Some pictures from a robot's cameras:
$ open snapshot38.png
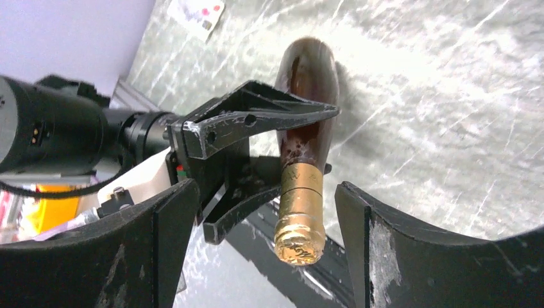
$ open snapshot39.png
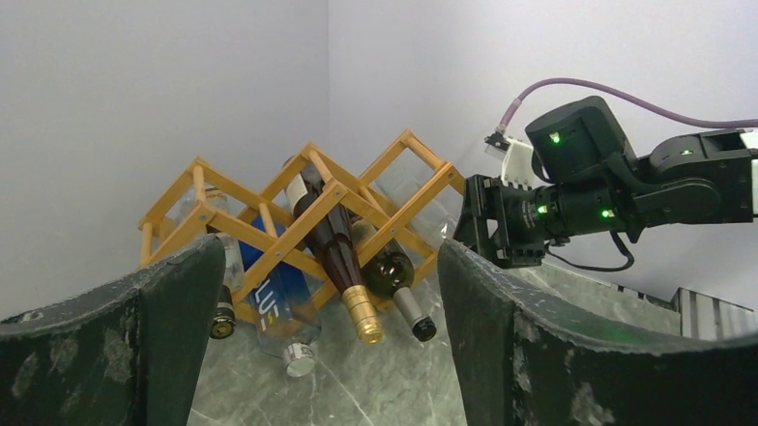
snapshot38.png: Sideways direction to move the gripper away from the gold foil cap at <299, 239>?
left
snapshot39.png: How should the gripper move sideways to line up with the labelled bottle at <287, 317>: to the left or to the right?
left
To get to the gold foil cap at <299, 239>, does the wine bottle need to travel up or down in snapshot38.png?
down
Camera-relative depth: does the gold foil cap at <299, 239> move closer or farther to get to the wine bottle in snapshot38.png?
farther
